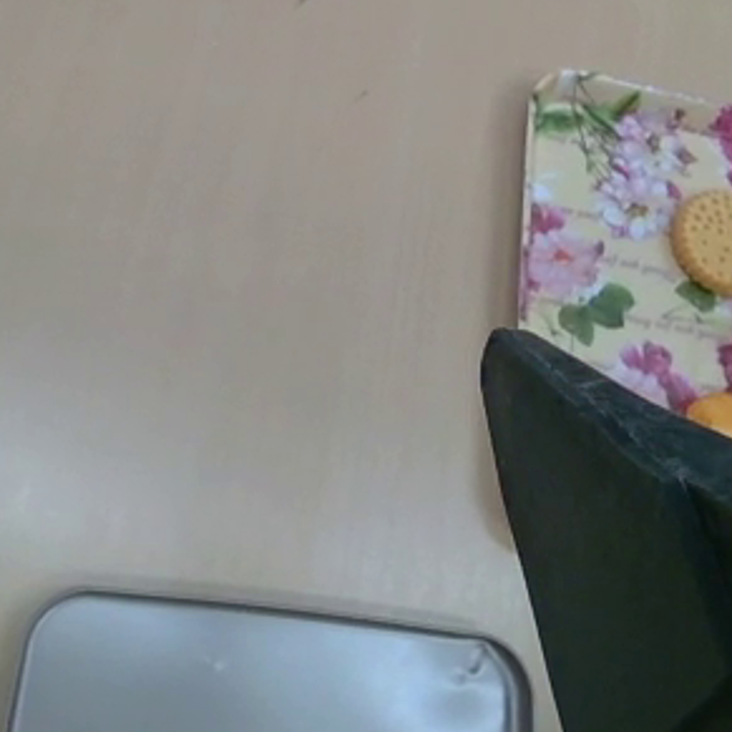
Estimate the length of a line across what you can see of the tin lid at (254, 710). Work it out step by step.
Actual span: about 18.5 cm
Opposite edges: (11, 710), (529, 710)
Span in pixels = 529 - 11 = 518 px
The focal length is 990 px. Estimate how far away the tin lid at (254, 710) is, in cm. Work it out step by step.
Depth = focal length * actual span / span in pixels = 990 * 18.5 / 518 = 35.4 cm
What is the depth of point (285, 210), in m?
0.410
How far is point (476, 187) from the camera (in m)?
0.431
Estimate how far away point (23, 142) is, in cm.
39.7
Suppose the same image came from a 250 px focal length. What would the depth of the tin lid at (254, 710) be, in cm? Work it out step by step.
Depth = focal length * actual span / span in pixels = 250 * 18.5 / 518 = 8.9 cm
